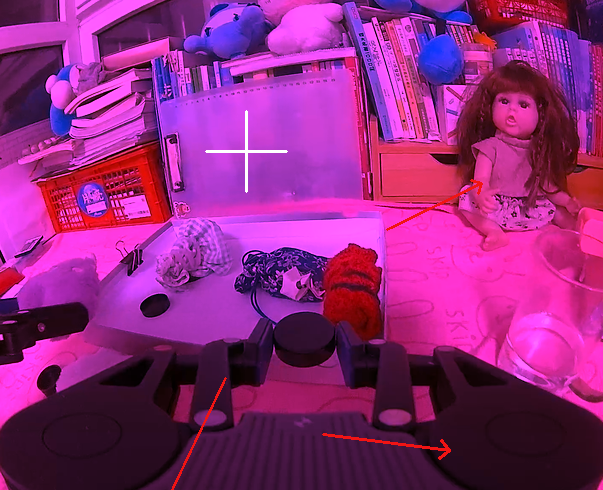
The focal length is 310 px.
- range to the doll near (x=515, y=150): 335 millimeters
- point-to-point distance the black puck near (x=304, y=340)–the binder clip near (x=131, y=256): 317 millimeters
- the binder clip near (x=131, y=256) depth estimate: 355 millimeters
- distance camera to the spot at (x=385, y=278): 273 millimeters
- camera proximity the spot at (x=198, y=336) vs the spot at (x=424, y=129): the spot at (x=198, y=336)
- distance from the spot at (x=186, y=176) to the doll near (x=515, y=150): 500 millimeters
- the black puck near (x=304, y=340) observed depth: 121 millimeters
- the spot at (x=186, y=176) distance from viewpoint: 494 millimeters
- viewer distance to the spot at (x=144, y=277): 357 millimeters
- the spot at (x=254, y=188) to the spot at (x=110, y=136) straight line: 298 millimeters
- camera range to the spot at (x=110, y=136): 480 millimeters
